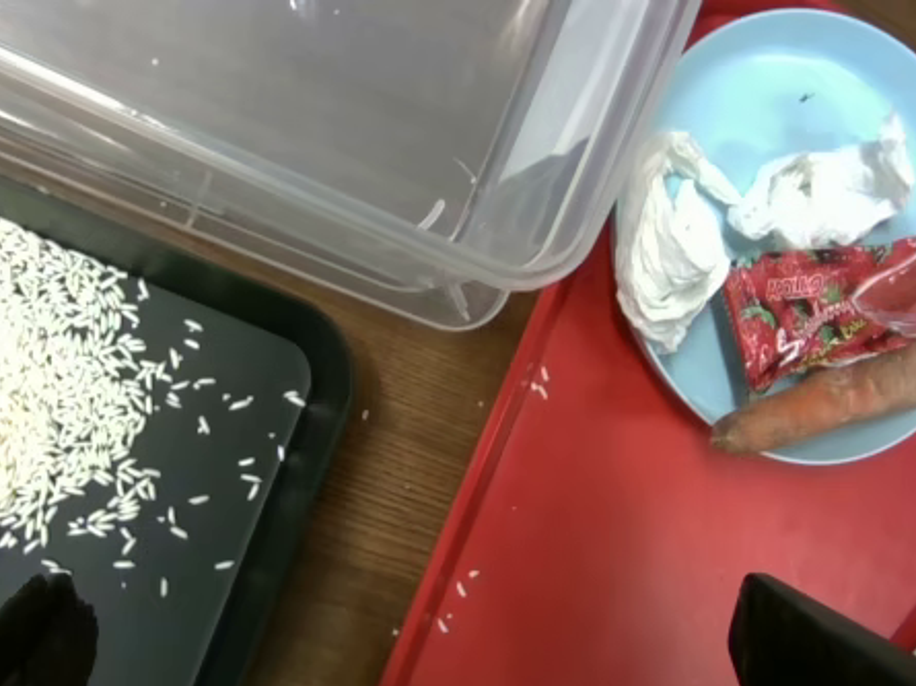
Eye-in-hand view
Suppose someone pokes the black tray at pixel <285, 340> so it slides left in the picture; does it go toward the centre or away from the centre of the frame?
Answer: away from the centre
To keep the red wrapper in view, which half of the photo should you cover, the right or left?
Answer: left
